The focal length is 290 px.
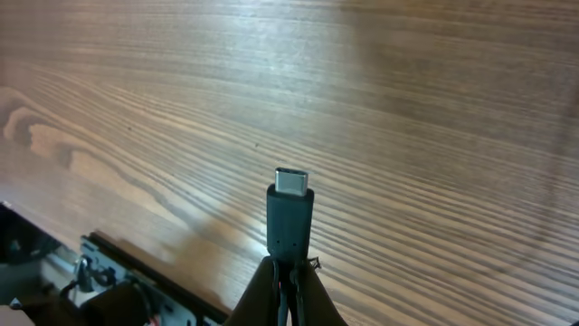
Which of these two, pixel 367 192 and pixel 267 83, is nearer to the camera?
pixel 367 192

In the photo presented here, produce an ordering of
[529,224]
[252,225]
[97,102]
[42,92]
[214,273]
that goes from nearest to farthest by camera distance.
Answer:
[529,224] → [252,225] → [214,273] → [97,102] → [42,92]

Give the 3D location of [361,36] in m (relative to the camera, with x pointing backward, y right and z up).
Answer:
(-0.248, 0.063, 0.106)

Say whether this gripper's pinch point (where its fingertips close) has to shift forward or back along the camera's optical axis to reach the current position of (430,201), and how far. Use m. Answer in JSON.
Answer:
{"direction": "forward", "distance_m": 0.144}

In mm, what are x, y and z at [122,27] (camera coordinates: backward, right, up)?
(-375, -211, 173)

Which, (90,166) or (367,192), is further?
(90,166)

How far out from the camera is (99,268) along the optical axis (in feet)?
1.365

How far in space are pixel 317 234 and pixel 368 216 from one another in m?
0.054

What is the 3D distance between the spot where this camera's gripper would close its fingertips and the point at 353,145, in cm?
18.4

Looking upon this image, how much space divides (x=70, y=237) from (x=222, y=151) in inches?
14.38

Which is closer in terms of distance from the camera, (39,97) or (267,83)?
(267,83)

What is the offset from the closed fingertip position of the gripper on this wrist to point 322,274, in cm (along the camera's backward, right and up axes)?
(-19.6, 3.6, -7.7)

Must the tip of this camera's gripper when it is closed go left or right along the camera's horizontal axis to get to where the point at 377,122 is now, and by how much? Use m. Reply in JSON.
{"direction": "right", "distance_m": 0.078}

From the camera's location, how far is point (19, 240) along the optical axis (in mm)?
1790

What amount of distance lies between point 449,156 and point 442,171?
0.043ft

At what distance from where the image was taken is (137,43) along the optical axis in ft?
1.199

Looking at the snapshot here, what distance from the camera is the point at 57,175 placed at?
1.590ft

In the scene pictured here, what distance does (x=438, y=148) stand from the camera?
0.232 metres

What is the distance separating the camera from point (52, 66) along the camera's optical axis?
45.3 cm

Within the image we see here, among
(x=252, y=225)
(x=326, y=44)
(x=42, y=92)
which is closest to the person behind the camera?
(x=326, y=44)

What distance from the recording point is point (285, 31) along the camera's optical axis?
27.7 centimetres

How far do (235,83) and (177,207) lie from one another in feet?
0.568

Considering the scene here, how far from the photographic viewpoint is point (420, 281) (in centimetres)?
25.0

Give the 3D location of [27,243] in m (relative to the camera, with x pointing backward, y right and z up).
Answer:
(-1.817, -1.618, -0.505)

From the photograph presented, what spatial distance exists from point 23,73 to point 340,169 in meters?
0.566

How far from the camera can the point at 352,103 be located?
257 mm

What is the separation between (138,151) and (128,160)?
27 mm
